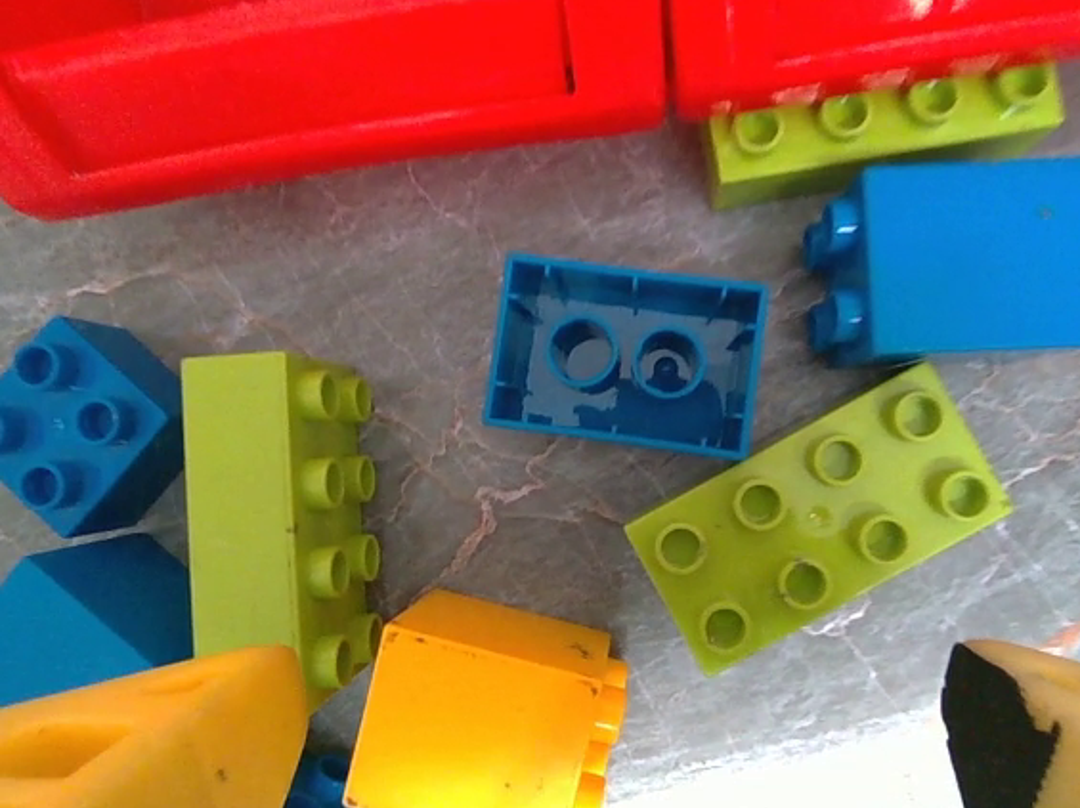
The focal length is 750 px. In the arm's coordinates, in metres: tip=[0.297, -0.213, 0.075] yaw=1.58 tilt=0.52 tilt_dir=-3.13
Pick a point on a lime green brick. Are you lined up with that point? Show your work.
Lime green brick: at (885, 480)
Where the gripper would land: (616, 592)
Offset right in the image ~ 0.048 m
Offset up in the image ~ 0.023 m
Image right, in the arm's axes = (cos(yaw), sin(yaw)) = (cos(1.58), sin(1.58)) = (-0.009, 1.000)
Image up, in the arm's axes = (-sin(yaw), cos(yaw)) = (-1.000, -0.009)
Move = offset right * image right + offset up * image up = 0.048 * (-0.009, 1.000) + 0.023 * (-1.000, -0.009) = (-0.023, 0.048) m
New position = tip + move = (0.297, -0.213) + (-0.023, 0.048) = (0.274, -0.165) m
Distance to move = sqrt((-0.023)**2 + 0.048**2) = 0.053 m
Lined up (within 0.02 m)? 0.053 >= 0.02, so no
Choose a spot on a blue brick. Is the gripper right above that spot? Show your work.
Blue brick: at (631, 356)
Where the gripper would land: (616, 592)
Offset right in the image ~ 0.003 m
Offset up in the image ~ 0.046 m
Image right, in the arm's axes = (cos(yaw), sin(yaw)) = (cos(1.58), sin(1.58)) = (-0.009, 1.000)
Image up, in the arm's axes = (-sin(yaw), cos(yaw)) = (-1.000, -0.009)
Move = offset right * image right + offset up * image up = 0.003 * (-0.009, 1.000) + 0.046 * (-1.000, -0.009) = (-0.046, 0.003) m
New position = tip + move = (0.297, -0.213) + (-0.046, 0.003) = (0.251, -0.210) m
Distance to move = sqrt((-0.046)**2 + 0.003**2) = 0.046 m
Lined up (within 0.02 m)? 0.046 >= 0.02, so no
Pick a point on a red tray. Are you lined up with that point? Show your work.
Red tray: at (172, 69)
Where the gripper would land: (616, 592)
Offset right in the image ~ -0.069 m
Offset up in the image ~ 0.091 m
Image right, in the arm's axes = (cos(yaw), sin(yaw)) = (cos(1.58), sin(1.58)) = (-0.009, 1.000)
Image up, in the arm's axes = (-sin(yaw), cos(yaw)) = (-1.000, -0.009)
Move = offset right * image right + offset up * image up = -0.069 * (-0.009, 1.000) + 0.091 * (-1.000, -0.009) = (-0.090, -0.070) m
New position = tip + move = (0.297, -0.213) + (-0.090, -0.070) = (0.207, -0.283) m
Distance to move = sqrt((-0.090)**2 + (-0.070)**2) = 0.114 m
Lined up (within 0.02 m)? 0.114 >= 0.02, so no
